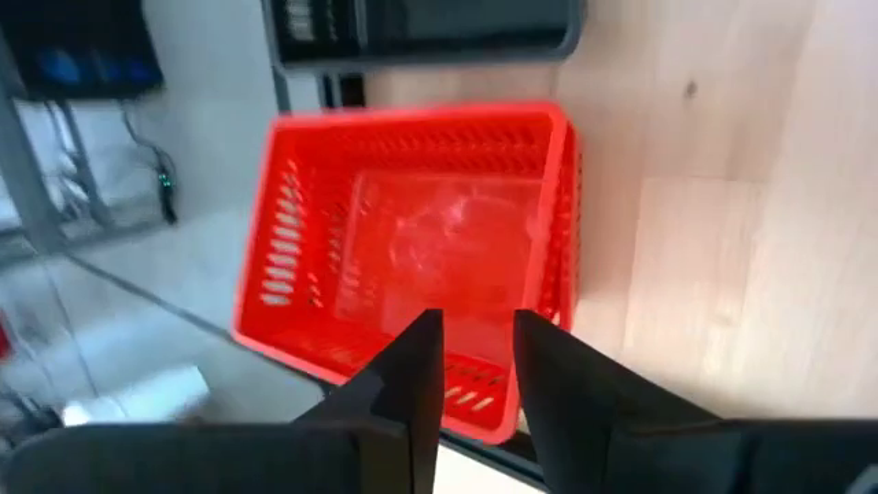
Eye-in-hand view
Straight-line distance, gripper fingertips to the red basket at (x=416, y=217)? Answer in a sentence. The gap is 134mm.
